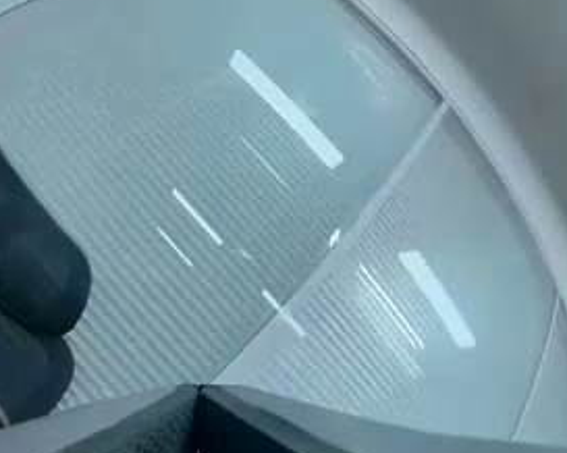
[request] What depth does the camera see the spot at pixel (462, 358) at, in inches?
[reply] 37 in
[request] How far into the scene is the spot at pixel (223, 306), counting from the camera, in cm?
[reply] 64 cm
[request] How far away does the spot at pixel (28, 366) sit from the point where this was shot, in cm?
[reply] 36 cm
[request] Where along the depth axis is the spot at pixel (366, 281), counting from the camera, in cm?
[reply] 82 cm
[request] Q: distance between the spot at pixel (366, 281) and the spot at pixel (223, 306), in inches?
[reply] 15 in
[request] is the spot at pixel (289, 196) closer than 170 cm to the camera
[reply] yes
